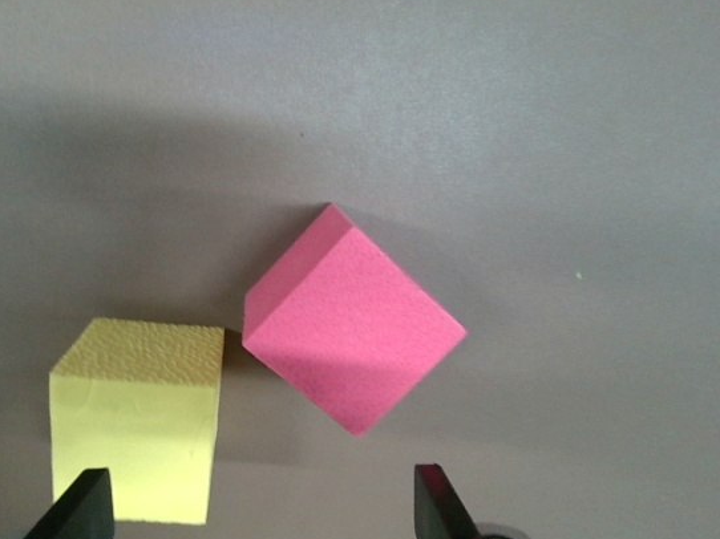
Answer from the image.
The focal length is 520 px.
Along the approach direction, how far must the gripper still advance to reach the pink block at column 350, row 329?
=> Roughly 2.5 cm.
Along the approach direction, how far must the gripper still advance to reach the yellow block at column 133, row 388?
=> Roughly 2.7 cm.
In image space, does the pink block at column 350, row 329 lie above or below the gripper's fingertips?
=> In the photo, the pink block at column 350, row 329 is above the gripper's fingertips.
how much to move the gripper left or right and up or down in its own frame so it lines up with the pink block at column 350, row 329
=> The gripper should go 3.0 cm right and 4.1 cm up.
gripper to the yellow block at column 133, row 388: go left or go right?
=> The yellow block at column 133, row 388? left.
